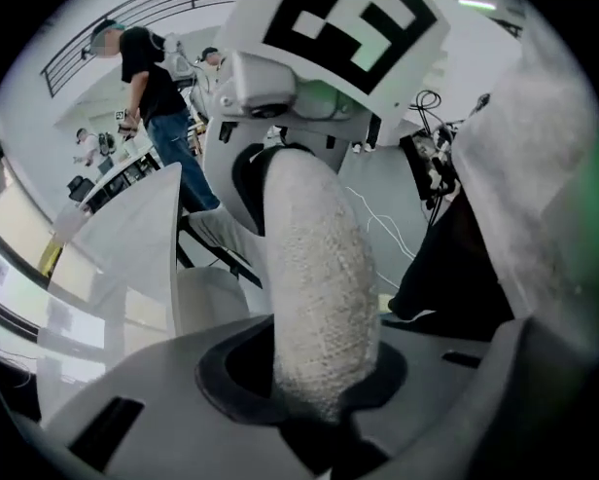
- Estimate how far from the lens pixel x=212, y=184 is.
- ~108 mm
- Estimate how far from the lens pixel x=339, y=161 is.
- ~115 mm
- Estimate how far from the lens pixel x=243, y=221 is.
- ~135 mm
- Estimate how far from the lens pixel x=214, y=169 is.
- ~101 mm
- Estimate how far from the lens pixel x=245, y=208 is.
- ~128 mm
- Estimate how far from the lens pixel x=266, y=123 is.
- ~85 mm
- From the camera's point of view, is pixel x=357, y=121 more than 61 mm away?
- yep
